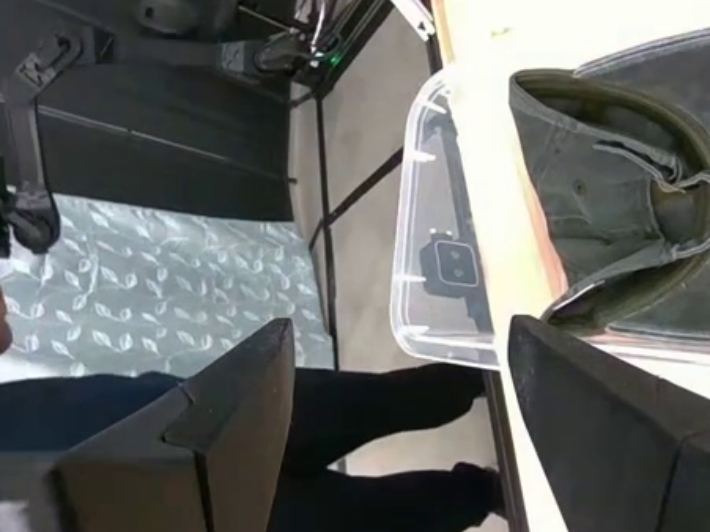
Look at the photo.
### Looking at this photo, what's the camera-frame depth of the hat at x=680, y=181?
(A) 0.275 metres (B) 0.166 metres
A

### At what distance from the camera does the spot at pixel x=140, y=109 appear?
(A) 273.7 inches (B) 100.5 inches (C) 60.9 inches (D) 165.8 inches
B

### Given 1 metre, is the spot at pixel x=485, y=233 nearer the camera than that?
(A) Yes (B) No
A

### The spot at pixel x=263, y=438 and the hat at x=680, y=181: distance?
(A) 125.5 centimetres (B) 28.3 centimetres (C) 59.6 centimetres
B

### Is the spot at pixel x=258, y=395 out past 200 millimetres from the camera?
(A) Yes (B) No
B

